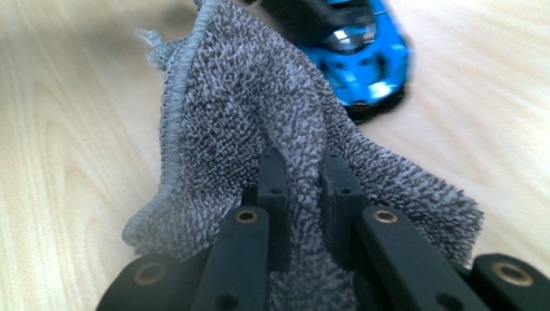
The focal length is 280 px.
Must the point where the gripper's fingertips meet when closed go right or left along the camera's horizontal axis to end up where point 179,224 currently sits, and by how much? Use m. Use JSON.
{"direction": "left", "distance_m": 0.039}

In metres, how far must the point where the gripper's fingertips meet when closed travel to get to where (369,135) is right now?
0.066

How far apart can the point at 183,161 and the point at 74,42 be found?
19.7 centimetres

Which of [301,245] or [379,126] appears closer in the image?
[301,245]

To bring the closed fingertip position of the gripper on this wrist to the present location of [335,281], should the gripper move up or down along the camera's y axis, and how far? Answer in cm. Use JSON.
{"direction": "down", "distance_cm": 2.5}

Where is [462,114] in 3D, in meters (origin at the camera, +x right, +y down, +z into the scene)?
(0.107, -0.024, 0.159)

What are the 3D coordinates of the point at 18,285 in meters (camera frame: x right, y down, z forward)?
(-0.123, 0.062, 0.135)

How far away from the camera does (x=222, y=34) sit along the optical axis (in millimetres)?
93

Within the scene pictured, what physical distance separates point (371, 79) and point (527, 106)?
92 mm

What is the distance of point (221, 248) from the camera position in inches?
2.28

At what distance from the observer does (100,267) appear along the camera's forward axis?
0.136 m

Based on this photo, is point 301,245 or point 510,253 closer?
point 301,245

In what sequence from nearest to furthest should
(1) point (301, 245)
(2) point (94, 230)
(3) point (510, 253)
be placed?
(1) point (301, 245) → (3) point (510, 253) → (2) point (94, 230)

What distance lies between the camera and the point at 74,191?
0.156m

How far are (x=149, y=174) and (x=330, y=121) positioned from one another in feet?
0.348

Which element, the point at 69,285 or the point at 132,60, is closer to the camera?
the point at 69,285

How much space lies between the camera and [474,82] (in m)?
0.169

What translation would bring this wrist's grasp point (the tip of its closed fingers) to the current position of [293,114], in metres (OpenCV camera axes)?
(-0.002, -0.022, -0.020)

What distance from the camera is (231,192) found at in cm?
9.6

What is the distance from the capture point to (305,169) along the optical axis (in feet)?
0.282

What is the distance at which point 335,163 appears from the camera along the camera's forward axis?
0.285ft

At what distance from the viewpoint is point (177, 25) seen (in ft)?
0.706

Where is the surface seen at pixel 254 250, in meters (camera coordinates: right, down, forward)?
(-0.004, 0.019, 0.057)

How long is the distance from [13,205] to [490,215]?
0.248m

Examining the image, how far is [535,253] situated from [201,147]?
0.150 meters

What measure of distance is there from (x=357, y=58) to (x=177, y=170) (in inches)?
4.51

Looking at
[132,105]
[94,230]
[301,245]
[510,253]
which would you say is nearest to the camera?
[301,245]
